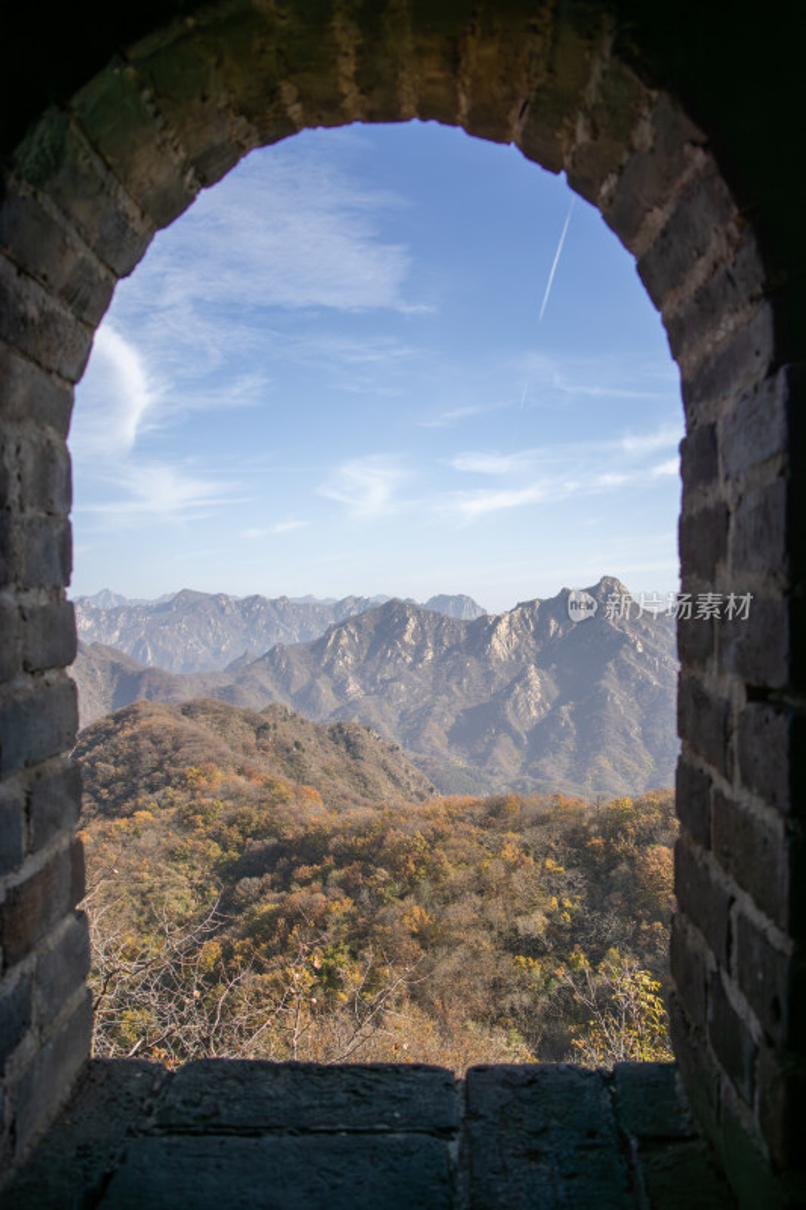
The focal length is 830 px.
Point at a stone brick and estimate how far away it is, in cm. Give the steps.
Position in the image: (309, 1098)
Opposite edges: (164, 1098), (457, 1101)
Span in the image = √((457 − 164)² + (1101 − 1098)²) = 293 px
Physical span ≈ 37.0 cm
Distance = focal length × physical span / span in the image = 830 × 37.0 / 293 = 104.8 cm
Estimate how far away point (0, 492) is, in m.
0.959
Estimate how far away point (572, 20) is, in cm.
93.3
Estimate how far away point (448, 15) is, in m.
0.954
